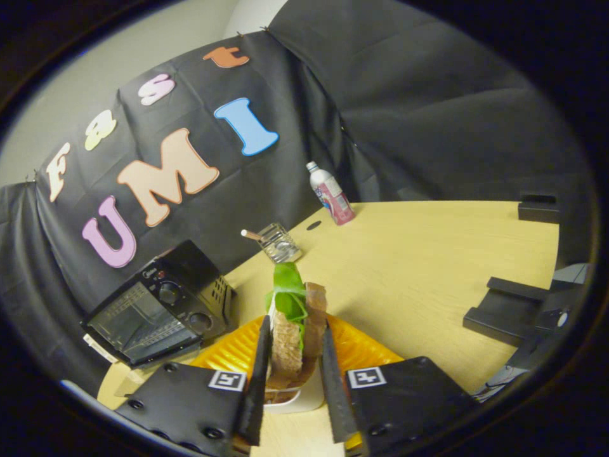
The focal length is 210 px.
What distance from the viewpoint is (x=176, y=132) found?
65.9cm

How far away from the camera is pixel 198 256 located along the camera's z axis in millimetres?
423

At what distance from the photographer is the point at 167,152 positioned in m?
0.656

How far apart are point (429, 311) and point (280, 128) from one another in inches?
34.21

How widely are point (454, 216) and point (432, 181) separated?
0.558 meters

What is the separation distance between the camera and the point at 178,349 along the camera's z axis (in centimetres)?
27.2

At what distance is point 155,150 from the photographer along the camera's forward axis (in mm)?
639

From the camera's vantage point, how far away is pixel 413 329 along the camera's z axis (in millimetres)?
168

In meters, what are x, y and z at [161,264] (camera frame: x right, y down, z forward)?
(-0.218, 0.061, 0.259)

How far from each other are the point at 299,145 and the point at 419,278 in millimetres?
750

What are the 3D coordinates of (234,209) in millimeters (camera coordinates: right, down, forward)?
(-267, -84, 760)

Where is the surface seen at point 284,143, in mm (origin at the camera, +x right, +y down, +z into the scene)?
(-78, -403, 786)

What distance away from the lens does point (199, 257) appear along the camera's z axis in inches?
16.70

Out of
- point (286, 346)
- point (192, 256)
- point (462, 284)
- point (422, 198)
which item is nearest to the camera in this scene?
point (286, 346)

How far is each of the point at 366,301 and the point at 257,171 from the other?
0.689 m

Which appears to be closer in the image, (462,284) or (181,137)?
(462,284)

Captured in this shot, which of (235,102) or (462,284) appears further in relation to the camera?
(235,102)

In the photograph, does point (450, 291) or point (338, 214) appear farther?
point (338, 214)

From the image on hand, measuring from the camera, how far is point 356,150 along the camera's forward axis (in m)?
0.913

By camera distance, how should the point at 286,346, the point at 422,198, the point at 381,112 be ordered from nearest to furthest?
the point at 286,346 → the point at 381,112 → the point at 422,198

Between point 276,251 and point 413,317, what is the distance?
1.175 feet

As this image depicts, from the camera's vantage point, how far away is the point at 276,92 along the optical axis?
0.753 metres

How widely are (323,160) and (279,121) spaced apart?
27.2cm
